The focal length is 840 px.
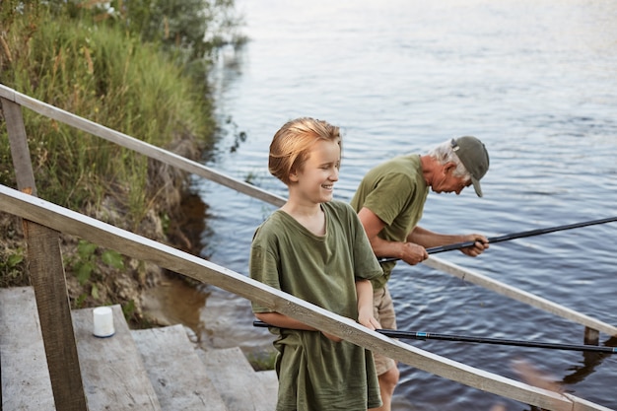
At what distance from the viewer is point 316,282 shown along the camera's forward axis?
119 inches

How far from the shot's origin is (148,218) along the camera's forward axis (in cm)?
690

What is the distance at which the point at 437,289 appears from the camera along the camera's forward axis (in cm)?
709

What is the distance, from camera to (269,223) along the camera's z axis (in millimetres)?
2984

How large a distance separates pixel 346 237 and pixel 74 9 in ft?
23.9

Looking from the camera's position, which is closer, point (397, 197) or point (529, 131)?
point (397, 197)

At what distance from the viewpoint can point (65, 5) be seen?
927 cm

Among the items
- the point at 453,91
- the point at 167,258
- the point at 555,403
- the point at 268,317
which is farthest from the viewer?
the point at 453,91

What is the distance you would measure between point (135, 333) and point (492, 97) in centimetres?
1079

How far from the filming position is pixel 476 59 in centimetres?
1836

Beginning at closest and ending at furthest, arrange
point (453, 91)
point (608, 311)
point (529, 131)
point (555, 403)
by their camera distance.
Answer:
1. point (555, 403)
2. point (608, 311)
3. point (529, 131)
4. point (453, 91)

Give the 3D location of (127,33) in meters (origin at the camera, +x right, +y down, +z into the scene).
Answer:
(-1.92, -1.83, 8.92)

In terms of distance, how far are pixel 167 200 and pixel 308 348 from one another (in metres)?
5.42

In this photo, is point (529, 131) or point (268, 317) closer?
point (268, 317)

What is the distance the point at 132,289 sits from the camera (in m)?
6.02

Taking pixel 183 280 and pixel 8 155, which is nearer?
pixel 8 155

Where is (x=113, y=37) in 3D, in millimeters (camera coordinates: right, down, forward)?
(-1992, -1714, 8617)

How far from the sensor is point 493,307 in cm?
667

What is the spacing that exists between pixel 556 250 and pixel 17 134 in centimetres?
512

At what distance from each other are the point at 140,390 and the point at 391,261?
1.35 metres

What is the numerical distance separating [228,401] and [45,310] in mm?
1980

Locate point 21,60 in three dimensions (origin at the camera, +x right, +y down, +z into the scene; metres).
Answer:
(-2.23, -1.12, 6.53)

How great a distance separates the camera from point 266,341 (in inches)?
242
